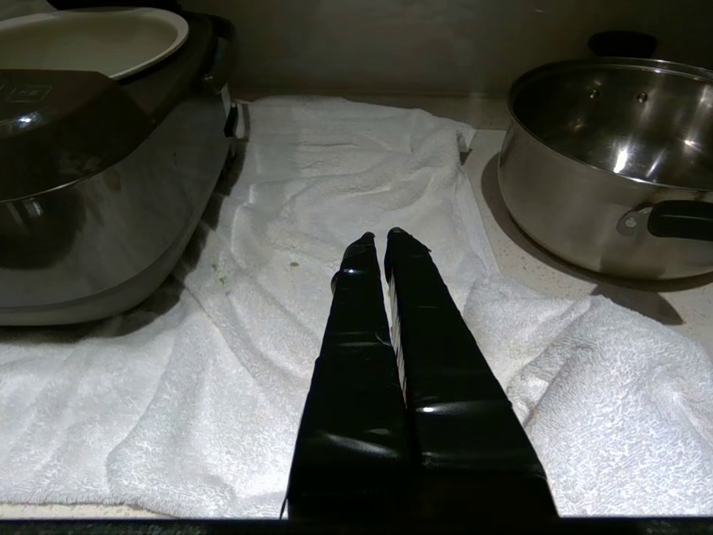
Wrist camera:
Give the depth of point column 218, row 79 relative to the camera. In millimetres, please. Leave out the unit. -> 421
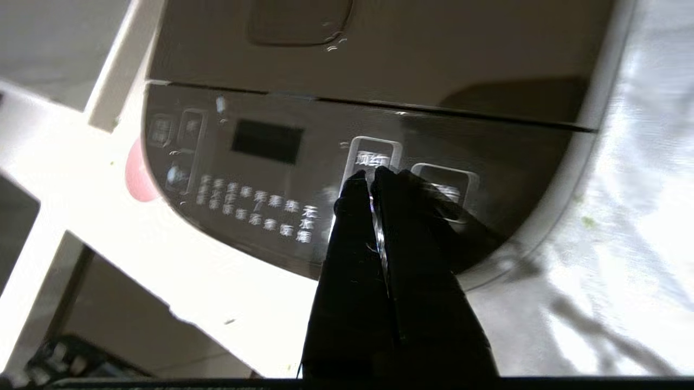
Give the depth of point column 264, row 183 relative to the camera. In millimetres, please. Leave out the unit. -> 161
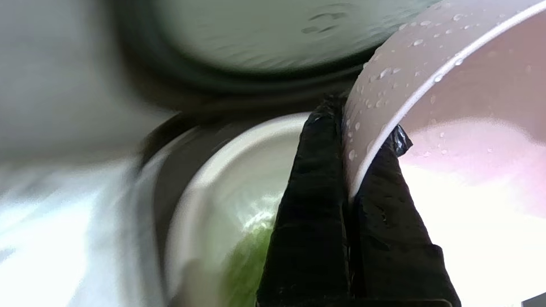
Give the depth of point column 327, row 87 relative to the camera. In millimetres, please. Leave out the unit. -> 334
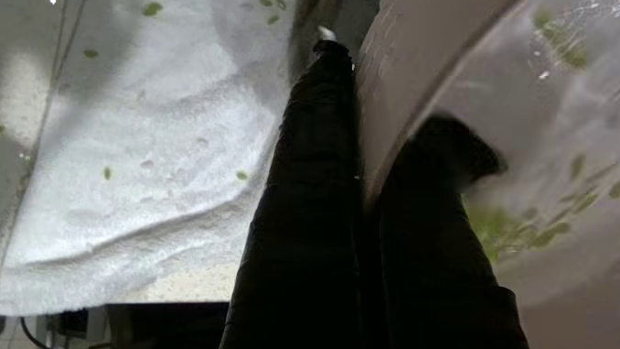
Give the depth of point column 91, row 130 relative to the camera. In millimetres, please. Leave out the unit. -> 350
